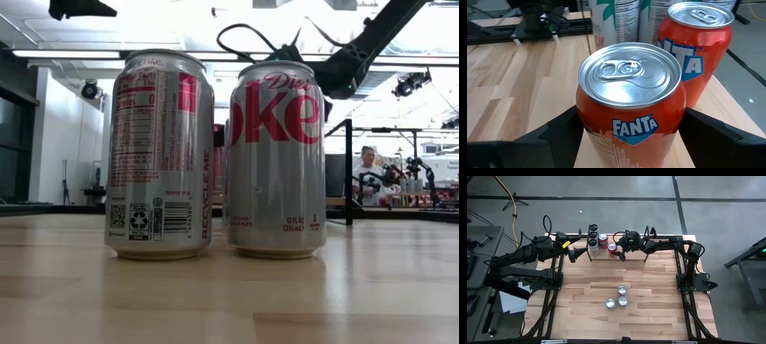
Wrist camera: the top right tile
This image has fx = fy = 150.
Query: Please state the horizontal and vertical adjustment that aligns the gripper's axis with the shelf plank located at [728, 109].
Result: 13.8 cm right; 4.9 cm down
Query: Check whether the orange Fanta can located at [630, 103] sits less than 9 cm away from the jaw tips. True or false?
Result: True
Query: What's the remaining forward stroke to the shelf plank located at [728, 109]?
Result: 8.3 cm
